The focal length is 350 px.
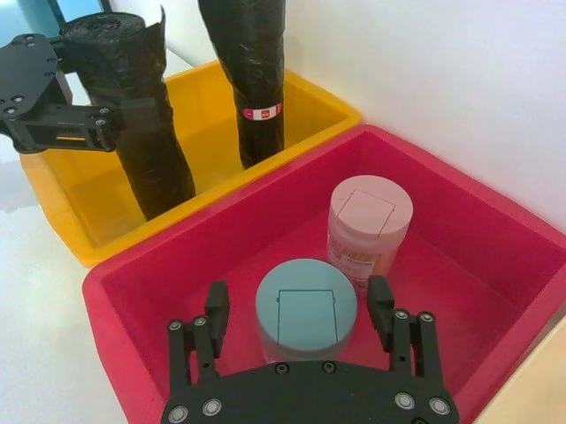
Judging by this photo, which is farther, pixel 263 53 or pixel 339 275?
pixel 263 53

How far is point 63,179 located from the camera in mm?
331

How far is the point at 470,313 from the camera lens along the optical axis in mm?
244

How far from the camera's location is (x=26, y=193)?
336mm

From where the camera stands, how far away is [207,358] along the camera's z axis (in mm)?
132

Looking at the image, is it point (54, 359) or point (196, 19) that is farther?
point (196, 19)

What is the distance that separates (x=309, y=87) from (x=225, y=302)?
0.238 m

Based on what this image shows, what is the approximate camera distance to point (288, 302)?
0.165 metres

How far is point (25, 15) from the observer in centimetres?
143.0

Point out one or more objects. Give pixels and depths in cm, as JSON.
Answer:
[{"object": "pink-lidded jar", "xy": [370, 217], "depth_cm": 20.1}, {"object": "red-and-white label", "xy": [261, 112], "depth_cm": 28.4}, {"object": "blue-lidded jar", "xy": [306, 311], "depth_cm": 16.2}]

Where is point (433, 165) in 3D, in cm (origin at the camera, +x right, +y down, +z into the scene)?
(10.9, -3.4, 25.3)

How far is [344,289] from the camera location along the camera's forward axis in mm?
169

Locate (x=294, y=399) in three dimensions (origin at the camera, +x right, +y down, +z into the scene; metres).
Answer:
(0.003, 0.055, 0.101)

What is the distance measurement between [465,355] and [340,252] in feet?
0.356

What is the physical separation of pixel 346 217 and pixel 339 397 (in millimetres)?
115

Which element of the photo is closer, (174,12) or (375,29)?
(375,29)

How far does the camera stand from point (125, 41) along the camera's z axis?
186 millimetres

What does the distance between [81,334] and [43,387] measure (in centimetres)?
3.7
